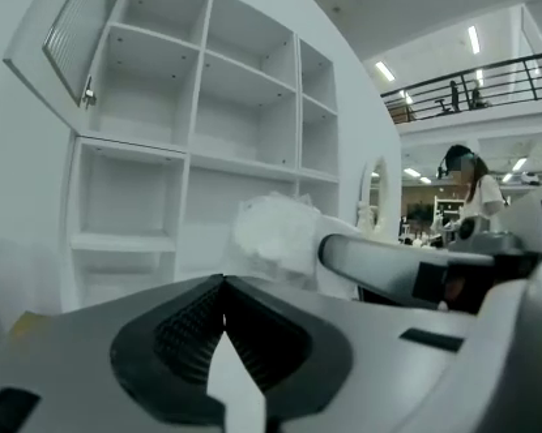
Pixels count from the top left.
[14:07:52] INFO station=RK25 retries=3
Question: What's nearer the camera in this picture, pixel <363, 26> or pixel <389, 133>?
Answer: pixel <389, 133>

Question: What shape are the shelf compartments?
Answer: The shelf compartments are rectangular.

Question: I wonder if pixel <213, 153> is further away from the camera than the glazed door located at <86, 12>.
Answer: yes

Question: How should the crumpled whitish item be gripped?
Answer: Gently, pinching a loose fold.

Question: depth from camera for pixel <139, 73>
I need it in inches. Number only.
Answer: 19.2

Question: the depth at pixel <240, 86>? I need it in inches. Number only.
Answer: 25.2

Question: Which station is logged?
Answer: The logged station is RK25.

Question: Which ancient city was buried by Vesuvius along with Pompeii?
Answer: Herculaneum was also buried by the eruption of Vesuvius in 79 AD.

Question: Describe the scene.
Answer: A white shelving unit with mostly empty compartments stands in front of the robot's dark gripper, with a crumpled whitish plastic item near its lower shelves. To the right, a person with long hair stands in a large, bright indoor space. A railed upper level and ceiling lights are visible above.

